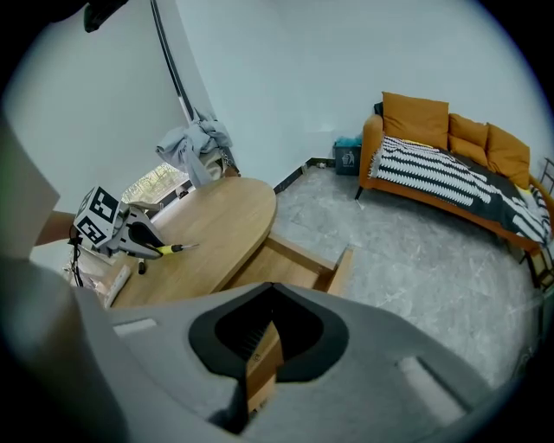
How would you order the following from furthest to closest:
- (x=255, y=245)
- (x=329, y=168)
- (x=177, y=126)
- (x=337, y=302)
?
(x=329, y=168), (x=177, y=126), (x=255, y=245), (x=337, y=302)

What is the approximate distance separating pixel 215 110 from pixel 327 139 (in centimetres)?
108.4

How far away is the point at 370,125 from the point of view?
19.41 inches

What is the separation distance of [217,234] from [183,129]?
24.88 inches

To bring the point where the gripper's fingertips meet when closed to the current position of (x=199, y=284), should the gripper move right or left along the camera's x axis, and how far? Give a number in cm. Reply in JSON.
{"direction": "left", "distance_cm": 12.5}

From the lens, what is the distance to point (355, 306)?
6.3cm

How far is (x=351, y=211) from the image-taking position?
0.81 metres

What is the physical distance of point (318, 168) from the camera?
1.38 metres

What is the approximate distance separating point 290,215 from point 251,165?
436 mm

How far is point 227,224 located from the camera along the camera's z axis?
302 mm

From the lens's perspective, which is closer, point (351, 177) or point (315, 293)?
point (315, 293)

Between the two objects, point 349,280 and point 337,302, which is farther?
point 349,280

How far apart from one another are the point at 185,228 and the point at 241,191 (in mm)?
201

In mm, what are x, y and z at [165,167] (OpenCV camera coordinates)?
(-753, -355, 732)

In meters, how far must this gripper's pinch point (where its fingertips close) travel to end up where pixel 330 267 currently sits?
0.17

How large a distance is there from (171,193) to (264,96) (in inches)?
35.30

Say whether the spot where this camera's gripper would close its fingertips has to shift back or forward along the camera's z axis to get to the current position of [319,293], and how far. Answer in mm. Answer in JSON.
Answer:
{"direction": "back", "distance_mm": 22}

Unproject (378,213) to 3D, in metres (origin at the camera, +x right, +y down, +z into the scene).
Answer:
(0.700, -0.032, 0.736)

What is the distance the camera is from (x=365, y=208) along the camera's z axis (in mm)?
793

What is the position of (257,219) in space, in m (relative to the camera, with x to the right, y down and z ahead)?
(-0.035, 0.003, 0.286)

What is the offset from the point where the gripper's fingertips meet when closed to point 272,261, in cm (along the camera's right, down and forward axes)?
(0.4, 5.7, 21.4)

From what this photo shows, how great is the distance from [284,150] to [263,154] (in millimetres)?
248

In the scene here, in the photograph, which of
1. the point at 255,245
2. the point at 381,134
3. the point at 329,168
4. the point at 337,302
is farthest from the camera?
the point at 329,168

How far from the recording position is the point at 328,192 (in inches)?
40.25

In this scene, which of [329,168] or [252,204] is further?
[329,168]

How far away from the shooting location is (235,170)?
2.213ft

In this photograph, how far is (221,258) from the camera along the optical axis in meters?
0.23
